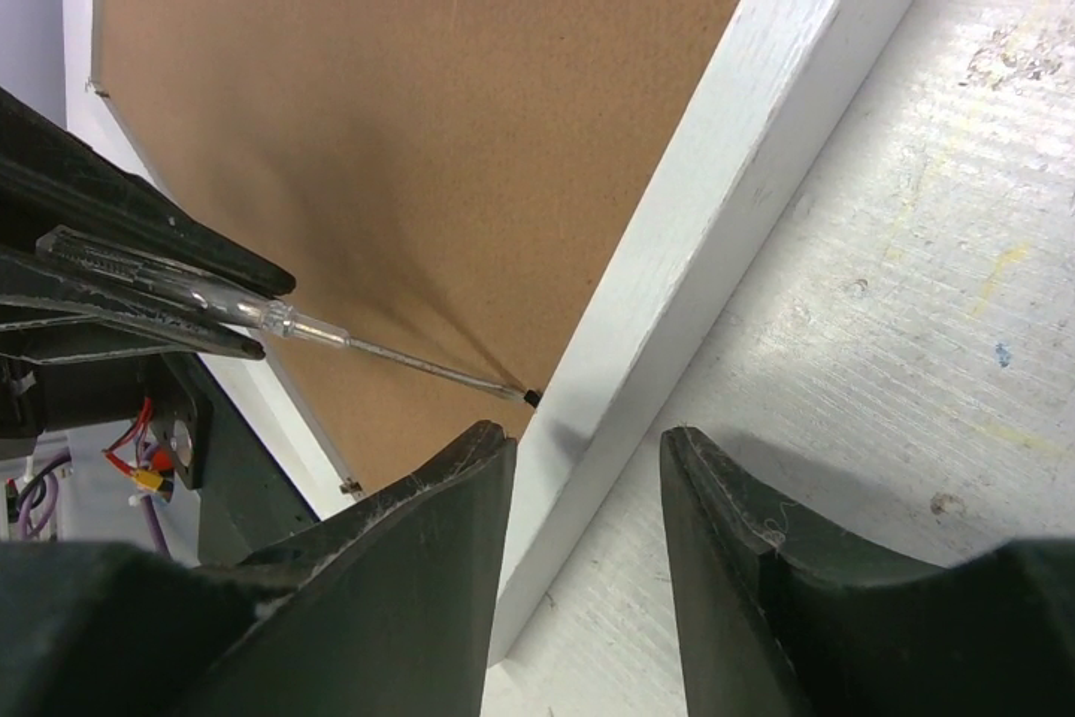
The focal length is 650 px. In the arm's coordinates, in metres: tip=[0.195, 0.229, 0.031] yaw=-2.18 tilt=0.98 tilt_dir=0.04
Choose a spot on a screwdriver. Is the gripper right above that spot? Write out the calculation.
Screwdriver: at (164, 277)
Going straight down, the gripper lands at: (596, 433)
Error right in the image ≈ -0.098 m
Error up in the image ≈ 0.036 m
Image right, in the arm's axes = (cos(yaw), sin(yaw)) = (cos(-2.18), sin(-2.18)) = (-0.572, -0.820)
Image up, in the arm's axes = (-sin(yaw), cos(yaw)) = (0.820, -0.572)
Move = error right * image right + error up * image up = -0.098 * (-0.572, -0.820) + 0.036 * (0.820, -0.572) = (0.086, 0.060) m
Target = tip + move = (0.195, 0.229) + (0.086, 0.060) = (0.281, 0.289) m
Length of the move = sqrt(0.086^2 + 0.060^2) = 0.105 m
Lined up (within 0.02 m)? 0.105 >= 0.02, so no
